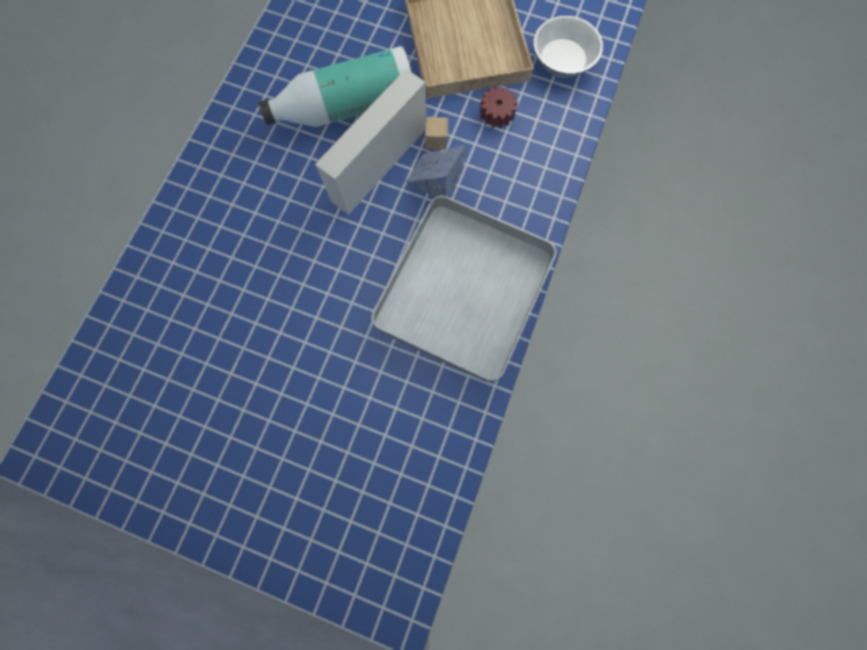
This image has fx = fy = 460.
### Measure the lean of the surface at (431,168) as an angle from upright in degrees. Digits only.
44

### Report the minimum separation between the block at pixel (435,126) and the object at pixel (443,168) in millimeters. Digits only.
8

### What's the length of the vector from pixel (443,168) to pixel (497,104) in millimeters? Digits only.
140

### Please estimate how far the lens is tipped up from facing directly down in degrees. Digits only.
14

